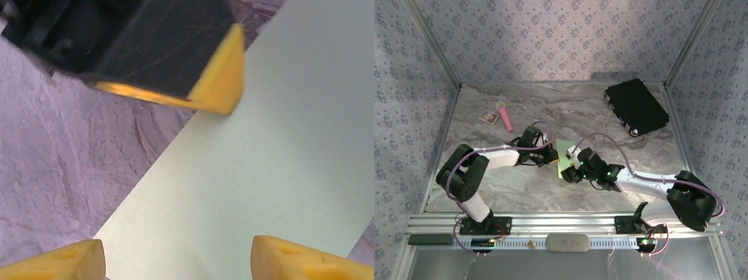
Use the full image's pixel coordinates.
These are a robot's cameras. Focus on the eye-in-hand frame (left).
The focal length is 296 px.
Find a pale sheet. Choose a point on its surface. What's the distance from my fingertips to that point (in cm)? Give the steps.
Where the fingertips would meet: pixel (177, 252), depth ≈ 9.3 cm
Pale sheet: pixel (272, 156), depth ≈ 16.3 cm
Ahead = object depth - fingertip depth = 16.3 - 9.3 = 7.0 cm
Right of the fingertips ≈ 5.3 cm
Down from the fingertips ≈ -2.7 cm
Total distance = sqrt(ahead^2 + right^2 + down^2) = sqrt(7.0^2 + 5.3^2 + (-2.7)^2) = 9.2 cm
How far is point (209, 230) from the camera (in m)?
0.157
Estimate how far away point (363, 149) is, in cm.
15.5
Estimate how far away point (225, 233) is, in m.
0.156
